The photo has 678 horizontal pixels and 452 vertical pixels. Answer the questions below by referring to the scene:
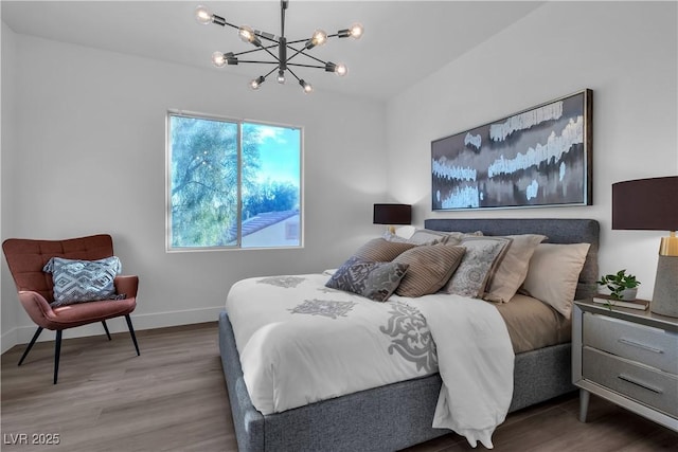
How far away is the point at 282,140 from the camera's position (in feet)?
13.1

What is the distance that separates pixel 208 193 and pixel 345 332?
280 cm

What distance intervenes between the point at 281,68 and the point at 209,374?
225 centimetres

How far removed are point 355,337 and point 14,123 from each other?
3562mm

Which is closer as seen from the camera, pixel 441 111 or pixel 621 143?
pixel 621 143

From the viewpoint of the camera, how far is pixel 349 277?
7.02 feet

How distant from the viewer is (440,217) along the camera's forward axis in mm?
3494

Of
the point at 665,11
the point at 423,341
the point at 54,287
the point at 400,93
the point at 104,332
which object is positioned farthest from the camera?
the point at 400,93

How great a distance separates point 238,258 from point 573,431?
3.22 metres

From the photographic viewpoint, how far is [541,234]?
239 cm

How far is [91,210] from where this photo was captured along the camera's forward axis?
3070 mm

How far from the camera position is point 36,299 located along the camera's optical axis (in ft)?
7.21

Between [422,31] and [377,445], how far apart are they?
3.07 metres

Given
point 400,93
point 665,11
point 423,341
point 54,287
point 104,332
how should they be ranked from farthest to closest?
point 400,93, point 104,332, point 54,287, point 665,11, point 423,341

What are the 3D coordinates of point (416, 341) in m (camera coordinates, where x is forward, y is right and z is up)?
(1.54, 0.38, -0.57)

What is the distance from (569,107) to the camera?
226 cm

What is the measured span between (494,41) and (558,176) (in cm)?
140

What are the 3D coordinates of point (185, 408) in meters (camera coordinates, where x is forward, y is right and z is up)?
(1.91, -0.93, -1.11)

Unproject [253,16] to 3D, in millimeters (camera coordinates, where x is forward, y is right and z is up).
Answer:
(2555, -692, 1702)

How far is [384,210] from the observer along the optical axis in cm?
374

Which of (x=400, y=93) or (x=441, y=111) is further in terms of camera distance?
(x=400, y=93)

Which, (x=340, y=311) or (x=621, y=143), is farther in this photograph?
(x=621, y=143)

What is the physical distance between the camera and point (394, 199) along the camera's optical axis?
14.0ft
